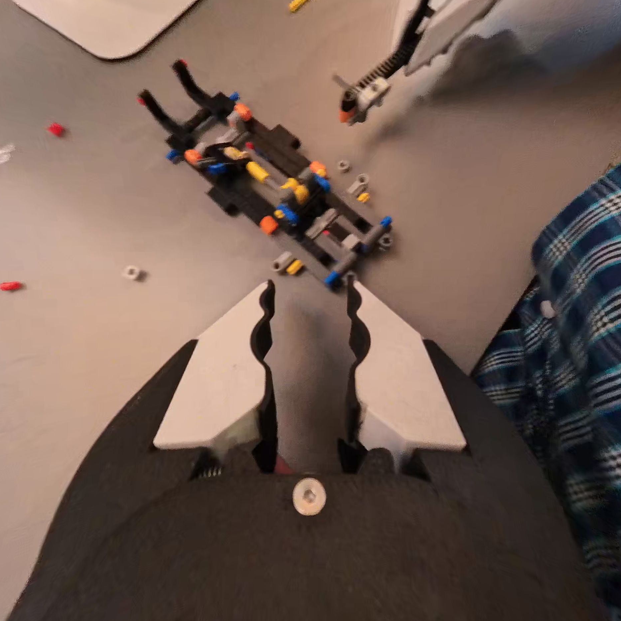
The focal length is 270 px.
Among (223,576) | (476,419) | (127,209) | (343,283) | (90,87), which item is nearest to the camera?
(223,576)

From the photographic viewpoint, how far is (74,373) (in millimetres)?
166

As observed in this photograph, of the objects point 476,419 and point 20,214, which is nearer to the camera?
point 476,419

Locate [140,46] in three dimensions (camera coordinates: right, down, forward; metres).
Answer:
(-0.143, -0.222, 0.225)

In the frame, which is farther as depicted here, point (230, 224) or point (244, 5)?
point (244, 5)

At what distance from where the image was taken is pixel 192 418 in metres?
0.067

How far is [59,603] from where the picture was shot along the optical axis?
0.038 meters

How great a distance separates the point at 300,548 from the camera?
0.043m

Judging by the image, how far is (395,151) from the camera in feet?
0.629

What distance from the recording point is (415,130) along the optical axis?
195 millimetres

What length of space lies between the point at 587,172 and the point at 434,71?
0.131m

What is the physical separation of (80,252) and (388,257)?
8.32 inches

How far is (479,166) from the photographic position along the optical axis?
0.185 metres

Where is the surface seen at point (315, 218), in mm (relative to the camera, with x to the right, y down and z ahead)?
(3, -59, 172)

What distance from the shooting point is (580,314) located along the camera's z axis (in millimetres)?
105

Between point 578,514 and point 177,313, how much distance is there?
220 mm

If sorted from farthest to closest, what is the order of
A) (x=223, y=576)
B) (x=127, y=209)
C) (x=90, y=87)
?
(x=90, y=87) > (x=127, y=209) > (x=223, y=576)

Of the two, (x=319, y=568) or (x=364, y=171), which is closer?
(x=319, y=568)

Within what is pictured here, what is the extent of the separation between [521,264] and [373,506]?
0.596ft

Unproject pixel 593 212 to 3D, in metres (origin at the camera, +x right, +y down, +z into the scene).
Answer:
(0.112, -0.039, 0.106)

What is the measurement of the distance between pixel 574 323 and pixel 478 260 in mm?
70

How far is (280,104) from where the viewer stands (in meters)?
0.207

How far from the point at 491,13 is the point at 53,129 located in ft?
1.172
